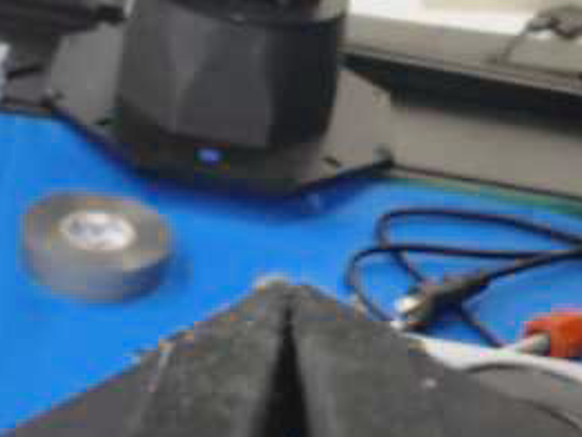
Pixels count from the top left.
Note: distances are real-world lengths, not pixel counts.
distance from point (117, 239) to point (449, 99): 0.31m.
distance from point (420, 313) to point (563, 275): 0.10m.
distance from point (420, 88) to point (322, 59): 0.16m.
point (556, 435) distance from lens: 0.11m.
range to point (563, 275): 0.73m.
